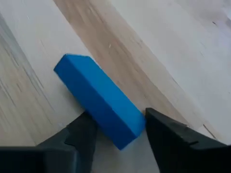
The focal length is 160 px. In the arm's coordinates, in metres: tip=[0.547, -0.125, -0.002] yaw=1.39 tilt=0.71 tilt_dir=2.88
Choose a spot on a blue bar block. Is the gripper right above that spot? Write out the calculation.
Blue bar block: at (97, 103)
Spot straight below the gripper: (122, 114)
Error right in the picture ~ -0.017 m
Error up in the picture ~ 0.001 m
Picture right, in the arm's axes = (cos(yaw), sin(yaw)) = (cos(1.39), sin(1.39)) = (0.180, 0.984)
Picture up, in the arm's axes = (-sin(yaw), cos(yaw)) = (-0.984, 0.180)
Move = error right * picture right + error up * picture up = -0.017 * (0.180, 0.984) + 0.001 * (-0.984, 0.180) = (-0.004, -0.017) m
New position = tip + move = (0.547, -0.125) + (-0.004, -0.017) = (0.543, -0.142) m
Distance to move = sqrt((-0.004)**2 + (-0.017)**2) = 0.017 m
Lined up (within 0.02 m)? 0.017 < 0.02, so yes
